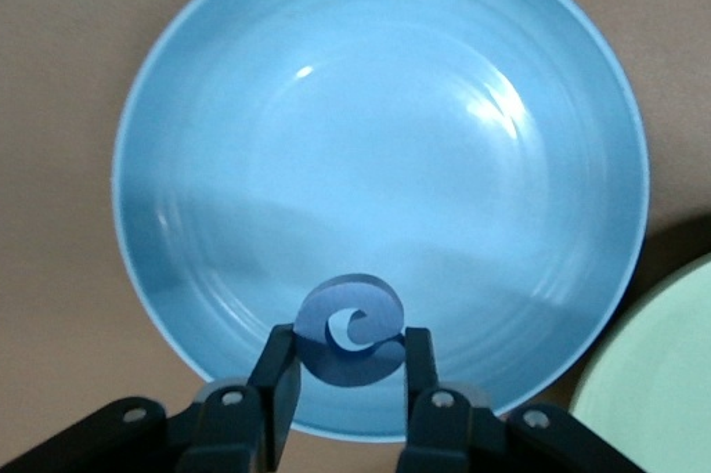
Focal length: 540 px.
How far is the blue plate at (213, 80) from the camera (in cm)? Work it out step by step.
Actual size ≈ 18.9 cm
Edges: (119, 131), (648, 192)
Apparent size = √((648 - 119)² + (192 - 131)²) = 533 px
Depth = focal length × actual size / apparent size = 540 × 18.9 / 533 = 19.1 cm
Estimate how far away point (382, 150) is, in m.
0.209
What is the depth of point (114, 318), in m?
0.229
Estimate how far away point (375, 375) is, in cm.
14.9
